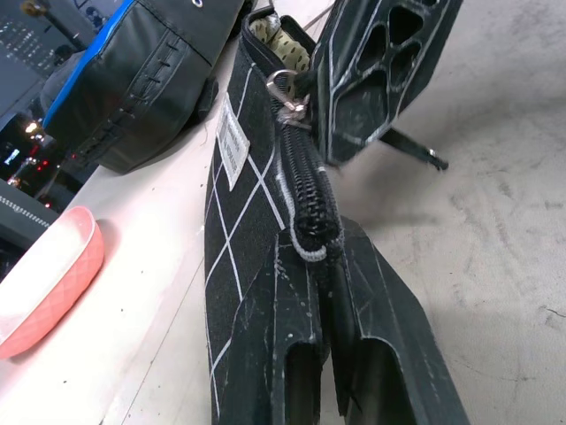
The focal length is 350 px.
What's the distance to pixel (316, 203) from the camera position (centimeters)?
7.3 cm
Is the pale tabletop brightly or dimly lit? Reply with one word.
Brightly
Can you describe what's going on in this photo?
A robot's or hand-held gripper's black jaws are up close to a dark fabric pouch with pale crossing lines, and the pouch's zip is near them. The pouch rests on a pale, scuffed surface. Other items sit nearby, and there is a dark area with small lights in the upper left.
Where along the depth axis is the point at (301, 176), counting from the camera (centimeters)?
8.0 cm
How far back from the lens is pixel (87, 374) (centimeters)?
22.7 cm
How far off is pixel (316, 203) from the point at (301, 176) (centimeters)?
0.9 cm
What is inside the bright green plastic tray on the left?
The tray on the left is pink rather than green, and nothing can be seen in it.
